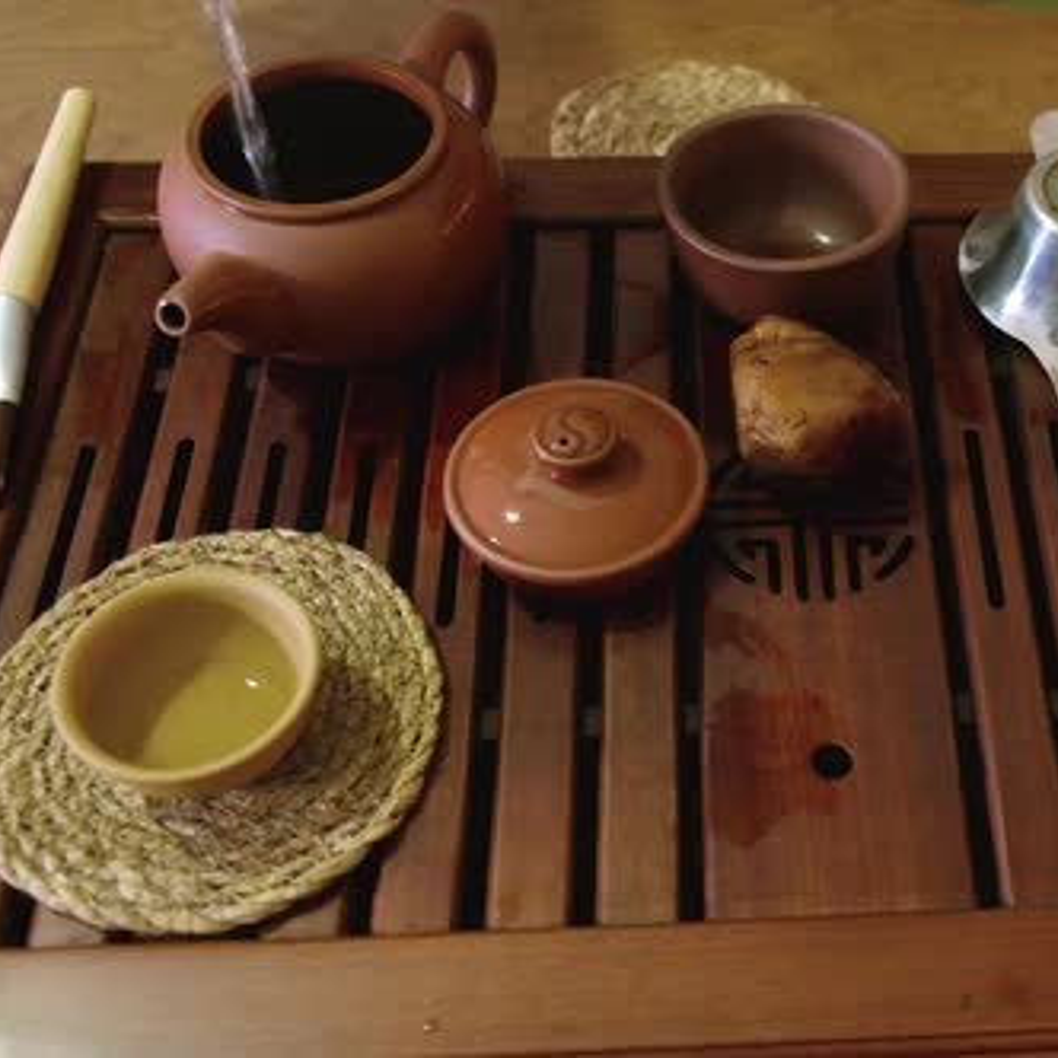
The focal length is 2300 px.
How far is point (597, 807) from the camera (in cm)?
57.0
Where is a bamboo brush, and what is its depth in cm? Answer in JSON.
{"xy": [4, 333], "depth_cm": 63.8}
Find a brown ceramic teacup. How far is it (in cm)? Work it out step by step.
Location: (785, 211)
Edge pixels: (661, 186), (900, 237)
Size in the image = √((900 − 661)² + (237 − 186)²) = 244 px
Actual size ≈ 7.1 cm
Distance from the camera = focal length × actual size ÷ size in the image = 2300 × 7.1 ÷ 244 = 66.9 cm
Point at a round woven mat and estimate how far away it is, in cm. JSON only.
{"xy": [224, 830], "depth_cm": 55.2}
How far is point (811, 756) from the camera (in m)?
0.575
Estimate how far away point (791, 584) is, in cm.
60.9
